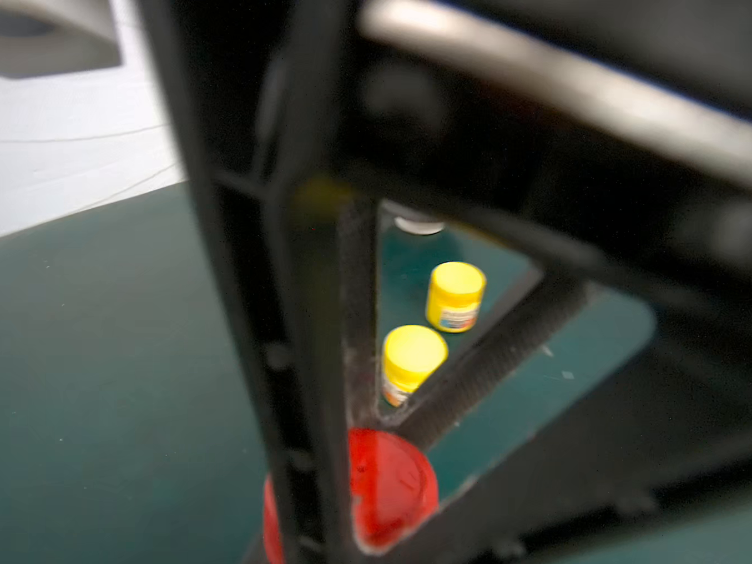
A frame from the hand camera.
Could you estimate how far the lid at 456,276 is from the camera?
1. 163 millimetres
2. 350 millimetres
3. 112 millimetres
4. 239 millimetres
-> 4
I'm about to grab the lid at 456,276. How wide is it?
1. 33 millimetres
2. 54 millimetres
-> 1
